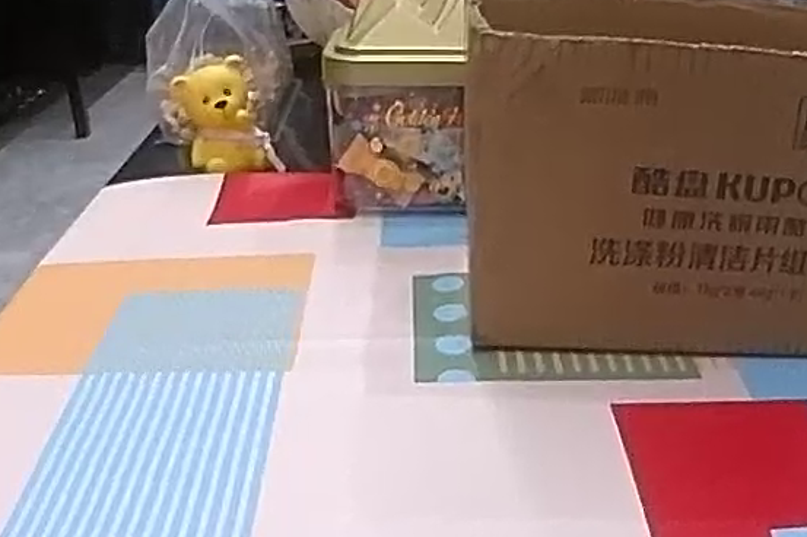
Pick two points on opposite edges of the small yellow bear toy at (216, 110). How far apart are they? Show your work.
Real span ~ 8.8 cm
Endpoints: (200, 58), (236, 171)
Span in pixels = sqrt((236 - 200)**2 + (171 - 58)**2) = 119 px
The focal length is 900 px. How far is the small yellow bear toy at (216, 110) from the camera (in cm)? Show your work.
Distance = focal length * real span / span in pixels = 900 * 8.8 / 119 = 66.6 cm
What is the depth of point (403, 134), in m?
0.54
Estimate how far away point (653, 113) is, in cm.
34.4
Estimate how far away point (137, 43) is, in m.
2.64
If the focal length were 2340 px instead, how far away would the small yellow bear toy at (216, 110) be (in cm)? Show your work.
Distance = focal length * real span / span in pixels = 2340 * 8.8 / 119 = 173.0 cm
